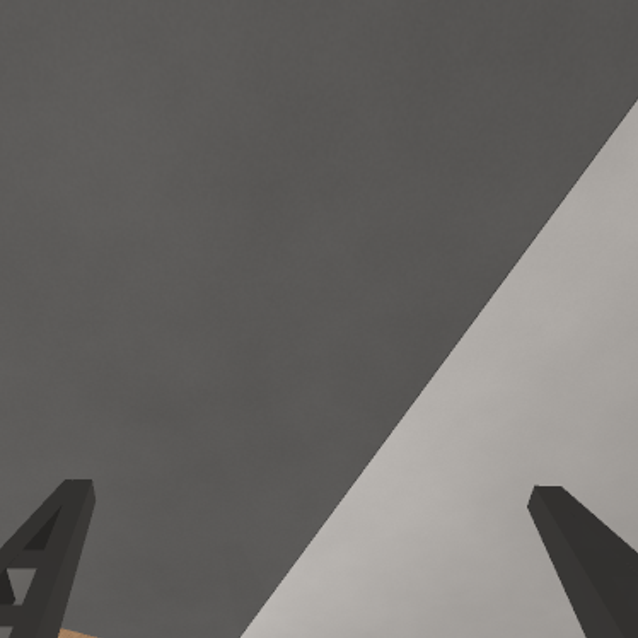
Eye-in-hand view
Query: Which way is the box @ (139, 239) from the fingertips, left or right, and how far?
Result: Left by 0.033 m.
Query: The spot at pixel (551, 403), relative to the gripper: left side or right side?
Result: Right.
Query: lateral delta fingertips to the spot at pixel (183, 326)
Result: Left by 0.026 m.
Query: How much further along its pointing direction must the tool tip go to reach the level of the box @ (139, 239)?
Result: 0.045 m.
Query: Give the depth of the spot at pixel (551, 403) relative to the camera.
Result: 0.199 m.
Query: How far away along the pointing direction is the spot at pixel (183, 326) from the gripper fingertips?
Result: 0.046 m.
